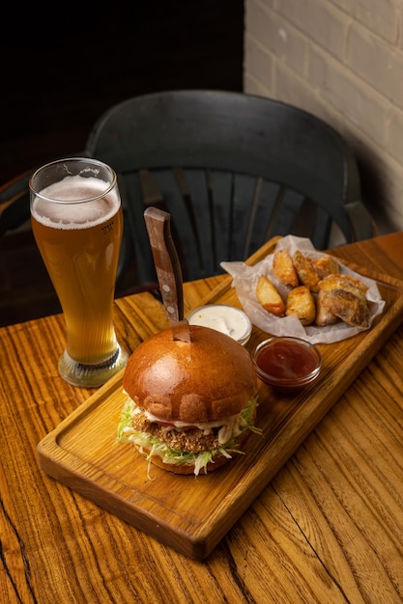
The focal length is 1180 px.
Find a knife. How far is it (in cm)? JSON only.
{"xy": [167, 269], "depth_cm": 93.7}
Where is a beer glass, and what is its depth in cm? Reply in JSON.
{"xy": [81, 260], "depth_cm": 102.6}
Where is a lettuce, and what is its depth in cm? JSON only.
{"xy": [174, 454], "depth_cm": 98.2}
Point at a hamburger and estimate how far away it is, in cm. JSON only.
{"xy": [188, 400], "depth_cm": 96.3}
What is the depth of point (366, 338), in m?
1.131
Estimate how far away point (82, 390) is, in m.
1.105
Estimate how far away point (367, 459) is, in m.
1.019
